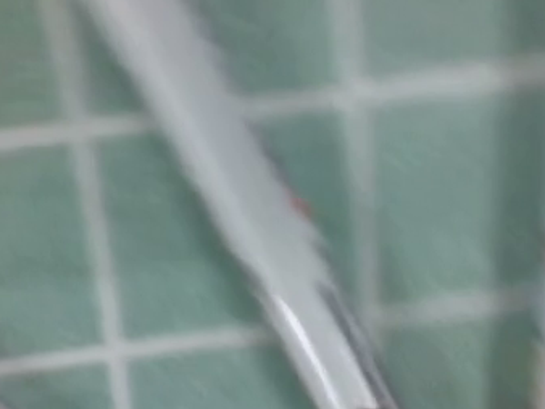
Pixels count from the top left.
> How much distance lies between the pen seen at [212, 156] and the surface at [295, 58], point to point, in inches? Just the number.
0.9
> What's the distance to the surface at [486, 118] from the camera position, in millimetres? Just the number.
168
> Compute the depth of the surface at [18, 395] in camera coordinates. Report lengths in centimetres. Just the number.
15.8
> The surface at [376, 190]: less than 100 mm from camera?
No
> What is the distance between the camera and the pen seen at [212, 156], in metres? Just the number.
0.153
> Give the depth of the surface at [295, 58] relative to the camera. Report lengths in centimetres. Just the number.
16.0
